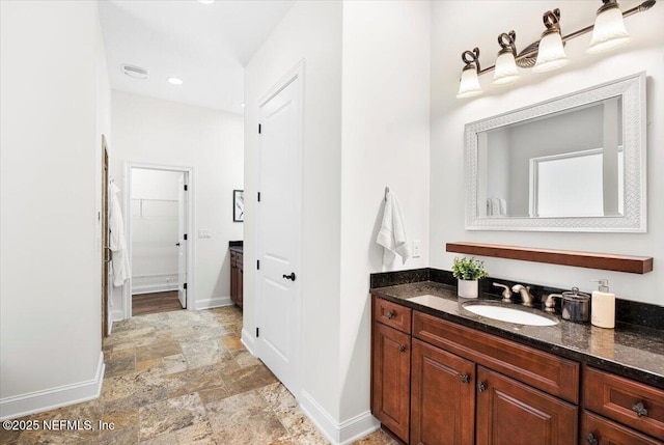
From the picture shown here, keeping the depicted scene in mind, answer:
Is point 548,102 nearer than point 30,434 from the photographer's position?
Yes

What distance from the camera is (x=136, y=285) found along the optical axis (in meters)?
5.79

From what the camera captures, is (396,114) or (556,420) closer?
(556,420)

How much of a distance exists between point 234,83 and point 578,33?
3524 mm

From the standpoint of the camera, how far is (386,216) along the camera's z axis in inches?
79.0

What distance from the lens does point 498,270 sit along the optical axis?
6.43ft

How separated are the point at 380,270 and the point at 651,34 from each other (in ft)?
5.55

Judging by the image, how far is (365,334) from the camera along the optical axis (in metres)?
2.04

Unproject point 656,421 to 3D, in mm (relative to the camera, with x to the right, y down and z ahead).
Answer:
(958, 589, 944)

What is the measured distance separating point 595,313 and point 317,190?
1562 mm

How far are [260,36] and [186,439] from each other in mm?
3191

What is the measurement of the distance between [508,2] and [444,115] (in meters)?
0.70

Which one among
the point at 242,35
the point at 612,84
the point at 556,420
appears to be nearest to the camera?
the point at 556,420

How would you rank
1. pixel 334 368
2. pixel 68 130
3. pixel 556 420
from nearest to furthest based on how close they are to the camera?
pixel 556 420, pixel 334 368, pixel 68 130

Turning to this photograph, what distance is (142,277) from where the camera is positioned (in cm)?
586

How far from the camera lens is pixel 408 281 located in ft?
7.24

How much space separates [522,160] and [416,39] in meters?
1.14

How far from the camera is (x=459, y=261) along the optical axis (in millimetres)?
1984

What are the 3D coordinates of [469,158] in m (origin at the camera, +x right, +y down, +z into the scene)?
(0.90, -0.42, 2.09)

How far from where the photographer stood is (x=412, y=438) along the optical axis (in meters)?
1.76

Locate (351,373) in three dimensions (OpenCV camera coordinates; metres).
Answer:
(0.12, 0.93, 1.97)

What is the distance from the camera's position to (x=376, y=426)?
2.05 meters

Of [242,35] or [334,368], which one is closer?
[334,368]
